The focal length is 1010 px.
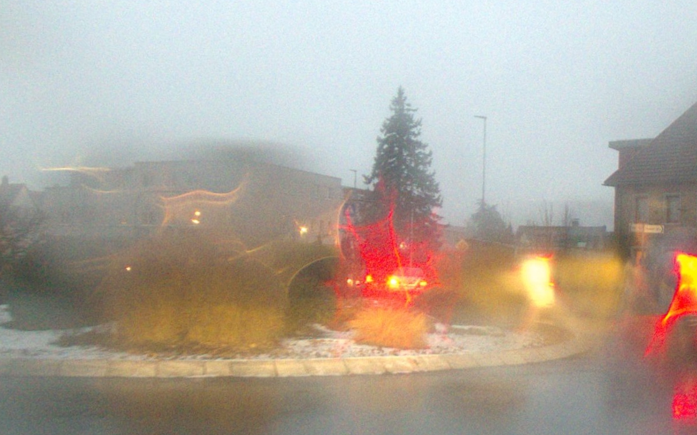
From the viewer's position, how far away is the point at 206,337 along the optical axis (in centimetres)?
1257

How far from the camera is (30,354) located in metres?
11.4

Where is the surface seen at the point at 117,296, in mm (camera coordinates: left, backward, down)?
(2789, -12506, 917)

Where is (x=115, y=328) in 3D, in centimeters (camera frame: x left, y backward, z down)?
(282, -1254, 130)

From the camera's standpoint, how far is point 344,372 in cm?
1179

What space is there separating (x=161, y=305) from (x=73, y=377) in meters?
1.62

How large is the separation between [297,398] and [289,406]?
461mm

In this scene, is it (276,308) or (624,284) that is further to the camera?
(624,284)

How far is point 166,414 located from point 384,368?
2.67 meters

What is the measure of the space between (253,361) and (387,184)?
6596 cm

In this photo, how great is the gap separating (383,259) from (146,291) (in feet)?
38.1

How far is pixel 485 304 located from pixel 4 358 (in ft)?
29.8

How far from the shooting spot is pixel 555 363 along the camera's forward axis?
14.0 metres

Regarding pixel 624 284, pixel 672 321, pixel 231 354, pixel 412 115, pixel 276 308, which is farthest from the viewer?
pixel 412 115

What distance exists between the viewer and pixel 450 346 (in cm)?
1332

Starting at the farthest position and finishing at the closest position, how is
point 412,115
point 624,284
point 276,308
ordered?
point 412,115 > point 624,284 > point 276,308

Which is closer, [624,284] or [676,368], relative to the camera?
[676,368]

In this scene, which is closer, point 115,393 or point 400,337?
point 115,393

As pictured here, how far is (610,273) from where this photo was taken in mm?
32141

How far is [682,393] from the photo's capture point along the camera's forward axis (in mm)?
17184

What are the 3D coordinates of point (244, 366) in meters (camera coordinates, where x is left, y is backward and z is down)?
(1.17, -11.44, 1.60)

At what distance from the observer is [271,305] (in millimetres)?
12662

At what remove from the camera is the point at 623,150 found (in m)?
65.3
